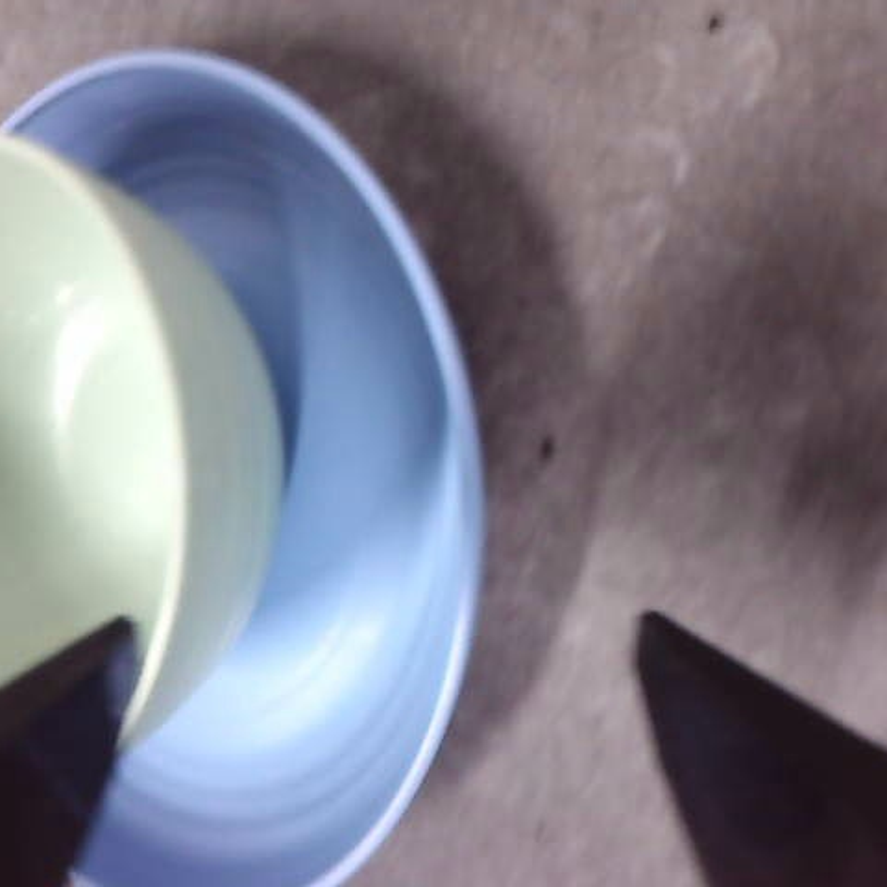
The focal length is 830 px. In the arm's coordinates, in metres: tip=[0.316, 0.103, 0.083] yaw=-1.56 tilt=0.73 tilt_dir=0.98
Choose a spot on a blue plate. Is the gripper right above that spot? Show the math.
Blue plate: at (272, 784)
Where the gripper would land: (549, 595)
Gap right in the picture ≈ -0.068 m
Gap up in the picture ≈ -0.052 m
Picture right, in the arm's axes = (cos(yaw), sin(yaw)) = (cos(-1.56), sin(-1.56)) = (0.011, -1.000)
Picture up, in the arm's axes = (-sin(yaw), cos(yaw)) = (1.000, 0.011)
Move = gap right × picture right + gap up × picture up = -0.068 × (0.011, -1.000) + (-0.052) × (1.000, 0.011) = (-0.053, 0.067) m
Target = tip + move = (0.316, 0.103) + (-0.053, 0.067) = (0.263, 0.170) m
Distance to move = √((-0.053)² + 0.067²) = 0.085 m
Lined up (within 0.02 m)? 0.085 ≥ 0.02, so no
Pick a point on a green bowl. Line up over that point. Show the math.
Green bowl: at (43, 424)
Where the gripper would land: (549, 595)
Gap right in the picture ≈ -0.146 m
Gap up in the picture ≈ 0.036 m
Picture right, in the arm's axes = (cos(yaw), sin(yaw)) = (cos(-1.56), sin(-1.56)) = (0.011, -1.000)
Picture up, in the arm's axes = (-sin(yaw), cos(yaw)) = (1.000, 0.011)
Move = gap right × picture right + gap up × picture up = -0.146 × (0.011, -1.000) + 0.036 × (1.000, 0.011) = (0.034, 0.146) m
Target = tip + move = (0.316, 0.103) + (0.034, 0.146) = (0.350, 0.249) m
Distance to move = √(0.034² + 0.146²) = 0.150 m
Already lined up (within 0.02 m)? 0.150 ≥ 0.02, so no
